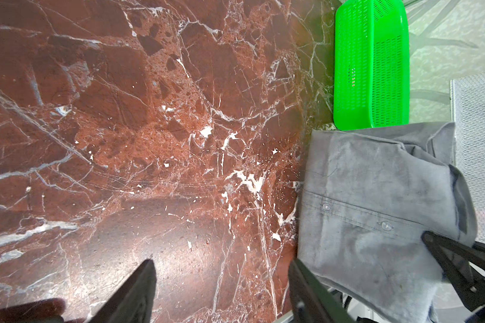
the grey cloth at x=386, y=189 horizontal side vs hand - right
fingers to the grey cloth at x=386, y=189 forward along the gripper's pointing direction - 19.4 centimeters
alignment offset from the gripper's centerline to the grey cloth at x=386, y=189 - right: 26.1 centimeters, down: 9.5 centimeters
